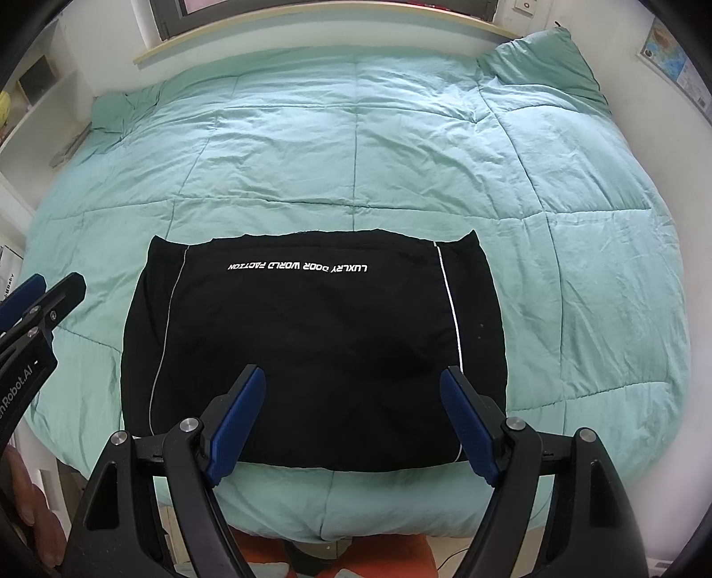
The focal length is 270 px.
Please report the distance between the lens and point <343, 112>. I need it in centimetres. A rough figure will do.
Maybe 55 cm.
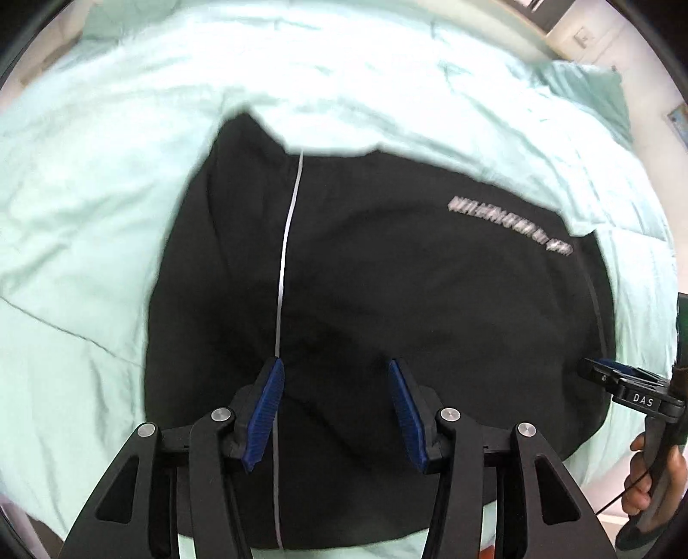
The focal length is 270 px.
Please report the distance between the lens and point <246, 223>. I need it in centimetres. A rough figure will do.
Maybe 16 cm.
